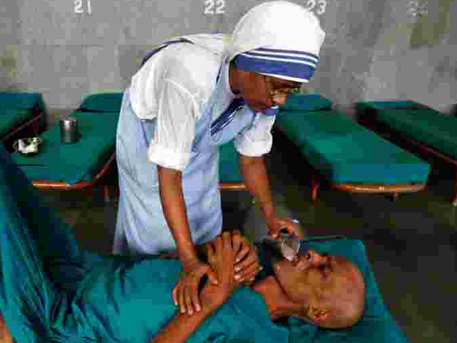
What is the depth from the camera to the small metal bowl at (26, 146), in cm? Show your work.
Opposite edges: (13, 146), (42, 143)
Real span parallel to the image plane ~ 22.0 cm
Span in the image = sqrt((42 - 13)**2 + (146 - 143)**2) = 29 px
Focal length ~ 350 px
Distance = focal length * real span / span in the image = 350 * 22.0 / 29 = 265.5 cm
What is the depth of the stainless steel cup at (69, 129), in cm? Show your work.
Opposite edges: (69, 116), (69, 143)
Real span parallel to the image plane ~ 21.9 cm
Span in the image = 143 - 116 = 27 px
Distance = focal length * real span / span in the image = 350 * 21.9 / 27 = 283.9 cm
